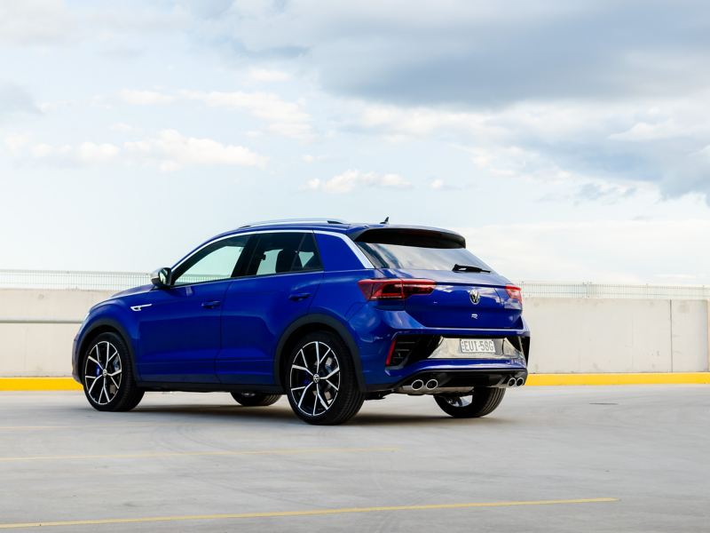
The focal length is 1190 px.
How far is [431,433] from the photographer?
1037 centimetres

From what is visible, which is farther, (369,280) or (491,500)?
(369,280)

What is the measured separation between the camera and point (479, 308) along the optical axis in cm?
1088

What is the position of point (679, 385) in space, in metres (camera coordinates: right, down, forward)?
(6.28, 2.31, 22.98)

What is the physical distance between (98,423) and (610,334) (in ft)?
58.6

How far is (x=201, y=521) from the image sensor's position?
19.0 ft

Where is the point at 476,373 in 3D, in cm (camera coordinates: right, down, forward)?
(110, 97, 1073)

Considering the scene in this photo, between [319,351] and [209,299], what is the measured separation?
1621 mm

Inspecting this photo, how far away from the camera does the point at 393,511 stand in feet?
20.3

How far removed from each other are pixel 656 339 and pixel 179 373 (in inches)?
702

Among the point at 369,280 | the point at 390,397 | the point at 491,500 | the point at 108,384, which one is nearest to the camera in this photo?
the point at 491,500

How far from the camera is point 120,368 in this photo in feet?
41.0

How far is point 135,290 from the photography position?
12734 mm

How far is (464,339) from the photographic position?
35.2 feet

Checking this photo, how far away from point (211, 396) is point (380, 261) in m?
7.01

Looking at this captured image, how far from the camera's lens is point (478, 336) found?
35.6 feet

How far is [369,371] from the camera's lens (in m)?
10.3

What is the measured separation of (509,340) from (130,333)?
3.99 meters

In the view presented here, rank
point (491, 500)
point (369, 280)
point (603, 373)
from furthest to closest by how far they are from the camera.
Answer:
point (603, 373)
point (369, 280)
point (491, 500)

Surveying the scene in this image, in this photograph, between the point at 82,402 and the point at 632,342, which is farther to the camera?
the point at 632,342

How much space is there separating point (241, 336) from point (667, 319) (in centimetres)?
1845

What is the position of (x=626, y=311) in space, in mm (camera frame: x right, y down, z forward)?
(6232, 1030, 27281)

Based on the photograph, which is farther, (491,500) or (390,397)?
(390,397)
